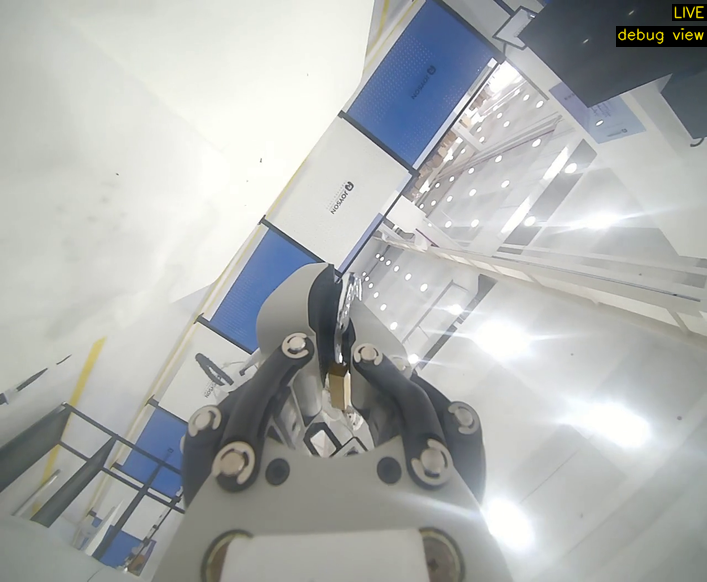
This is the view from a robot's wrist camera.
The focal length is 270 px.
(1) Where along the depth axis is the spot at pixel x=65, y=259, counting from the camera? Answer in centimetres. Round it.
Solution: 19
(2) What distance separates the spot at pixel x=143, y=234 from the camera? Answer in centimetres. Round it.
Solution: 27
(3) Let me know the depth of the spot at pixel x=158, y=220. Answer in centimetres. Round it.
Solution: 27
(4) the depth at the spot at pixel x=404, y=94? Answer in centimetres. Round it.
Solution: 272
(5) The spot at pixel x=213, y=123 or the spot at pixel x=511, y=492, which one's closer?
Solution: spot at pixel x=213, y=123
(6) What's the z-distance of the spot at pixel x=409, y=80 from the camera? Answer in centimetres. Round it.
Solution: 269
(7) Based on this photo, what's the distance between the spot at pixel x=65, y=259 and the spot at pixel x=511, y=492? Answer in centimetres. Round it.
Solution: 545
